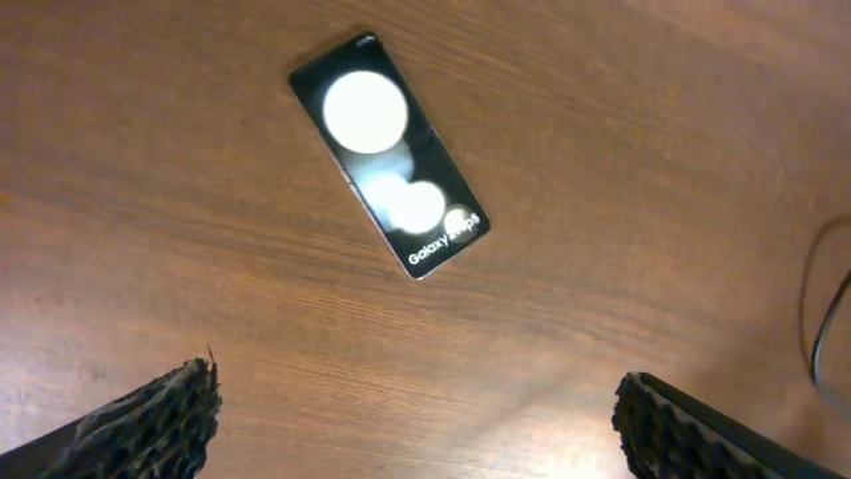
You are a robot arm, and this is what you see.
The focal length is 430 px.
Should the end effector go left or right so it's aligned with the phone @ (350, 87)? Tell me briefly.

My answer: left.

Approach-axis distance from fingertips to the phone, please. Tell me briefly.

It's 243 mm.

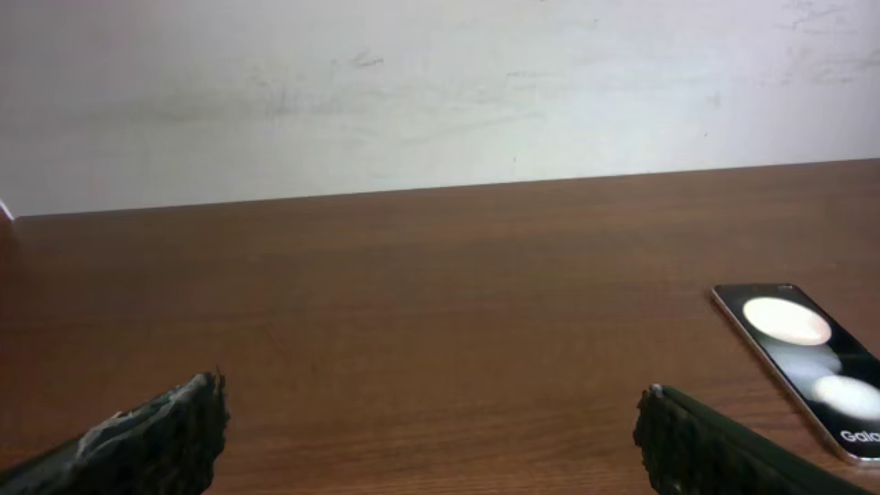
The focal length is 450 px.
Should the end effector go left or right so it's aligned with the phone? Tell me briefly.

My answer: right.

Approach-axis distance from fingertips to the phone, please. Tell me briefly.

It's 168 mm.

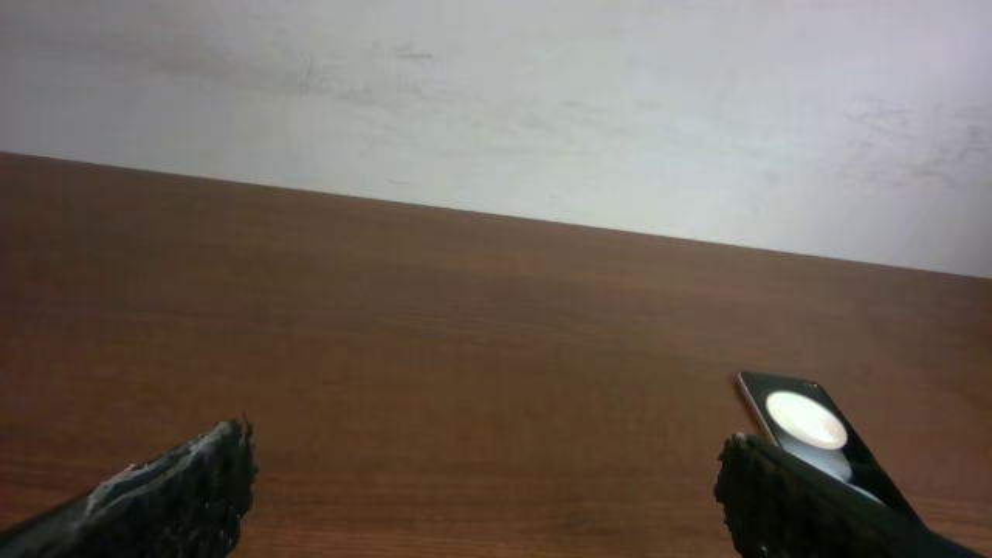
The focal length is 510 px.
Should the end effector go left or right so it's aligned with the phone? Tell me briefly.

My answer: right.

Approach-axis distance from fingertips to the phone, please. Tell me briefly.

It's 213 mm.

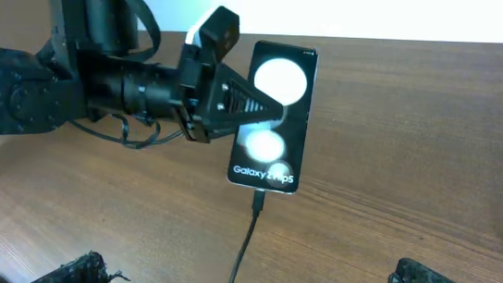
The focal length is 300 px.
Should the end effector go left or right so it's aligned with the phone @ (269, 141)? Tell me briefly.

My answer: right.

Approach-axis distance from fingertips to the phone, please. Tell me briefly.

It's 213 mm.

